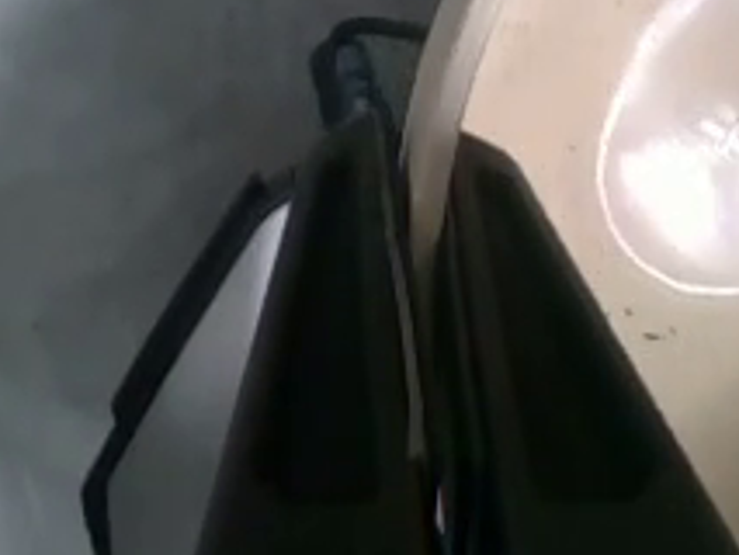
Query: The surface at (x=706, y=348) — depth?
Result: 0.176 m
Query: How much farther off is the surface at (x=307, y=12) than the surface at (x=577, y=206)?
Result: 0.483 m
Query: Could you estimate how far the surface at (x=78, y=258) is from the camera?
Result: 0.665 m
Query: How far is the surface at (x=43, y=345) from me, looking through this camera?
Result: 0.676 m
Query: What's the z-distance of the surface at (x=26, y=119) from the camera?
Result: 0.640 m
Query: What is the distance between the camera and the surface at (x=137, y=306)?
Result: 0.677 m
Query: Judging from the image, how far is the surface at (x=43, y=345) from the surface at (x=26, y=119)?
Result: 0.136 m
